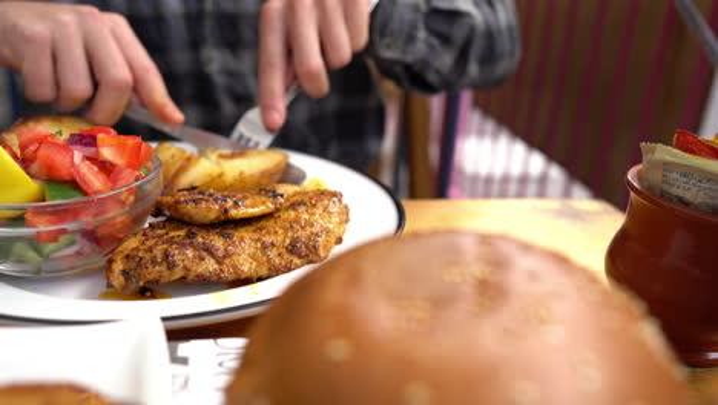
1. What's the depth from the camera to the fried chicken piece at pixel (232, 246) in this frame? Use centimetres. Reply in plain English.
Along the camera's viewing axis, the fried chicken piece at pixel (232, 246) is 38.7 centimetres out.
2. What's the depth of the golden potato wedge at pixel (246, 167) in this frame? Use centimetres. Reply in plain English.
Along the camera's viewing axis, the golden potato wedge at pixel (246, 167) is 48.6 centimetres out.
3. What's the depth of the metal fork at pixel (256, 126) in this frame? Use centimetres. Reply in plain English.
Along the camera's viewing axis, the metal fork at pixel (256, 126) is 53.6 centimetres out.
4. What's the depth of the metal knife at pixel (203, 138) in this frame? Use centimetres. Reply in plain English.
Along the camera's viewing axis, the metal knife at pixel (203, 138) is 52.7 centimetres out.
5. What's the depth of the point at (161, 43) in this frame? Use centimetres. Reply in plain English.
Along the camera's viewing axis, the point at (161, 43) is 65.7 centimetres out.
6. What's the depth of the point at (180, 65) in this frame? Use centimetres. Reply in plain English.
Along the camera's viewing axis, the point at (180, 65) is 66.5 centimetres out.
